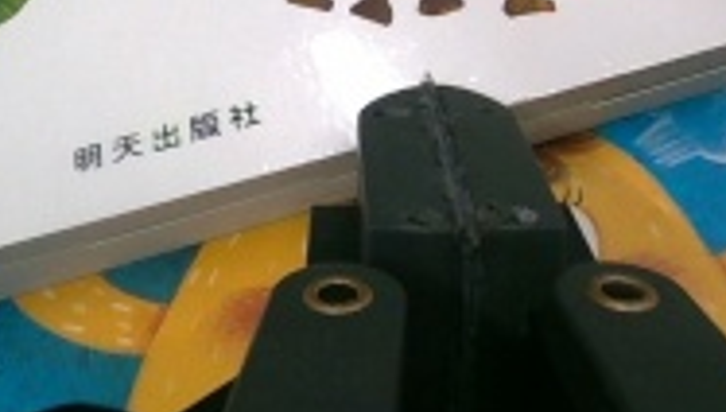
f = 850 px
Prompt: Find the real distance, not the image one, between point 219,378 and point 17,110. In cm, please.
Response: The distance is about 4.2 cm.

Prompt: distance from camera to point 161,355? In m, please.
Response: That's 0.113 m.

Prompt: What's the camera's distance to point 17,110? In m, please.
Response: Point 17,110 sits about 0.104 m away.

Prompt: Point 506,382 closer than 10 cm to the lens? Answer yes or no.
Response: Yes.

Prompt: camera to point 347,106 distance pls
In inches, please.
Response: Around 3.8 in.

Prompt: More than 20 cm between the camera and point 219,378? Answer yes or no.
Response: No.

